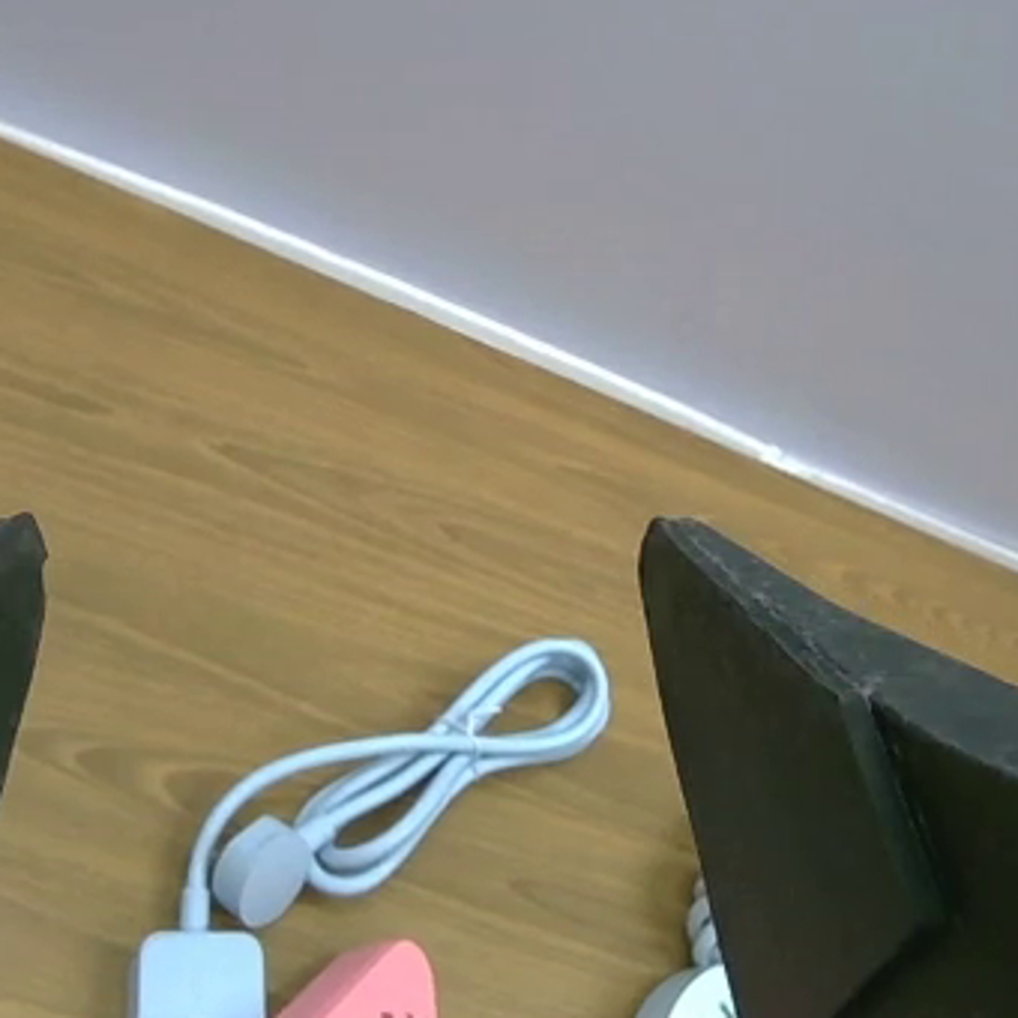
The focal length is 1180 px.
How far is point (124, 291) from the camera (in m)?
0.60
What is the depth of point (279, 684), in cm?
50.2
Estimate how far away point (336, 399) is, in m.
0.61
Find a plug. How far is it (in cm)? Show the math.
Position in the image: (264, 872)
Edge pixels: (225, 907), (299, 833)
Size in pixels = √((299 − 225)² + (907 − 833)²) = 105 px
Physical size ≈ 3.6 cm
Depth = focal length × physical size / size in pixels = 1180 × 3.6 / 105 = 40.5 cm
